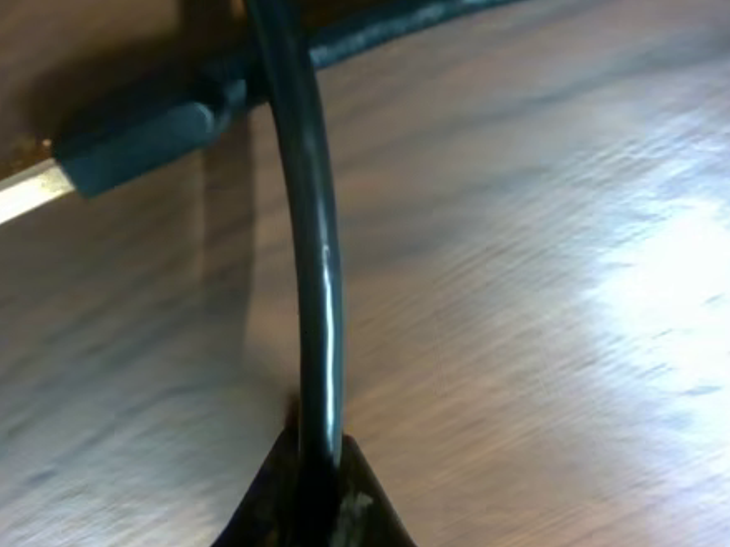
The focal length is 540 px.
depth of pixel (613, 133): 0.080 m.
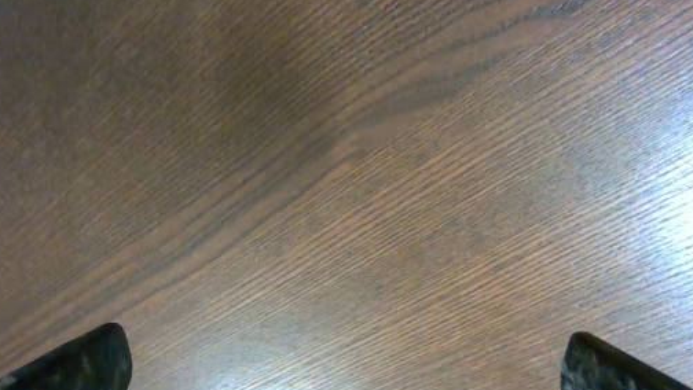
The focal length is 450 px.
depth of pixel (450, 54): 0.167 m.
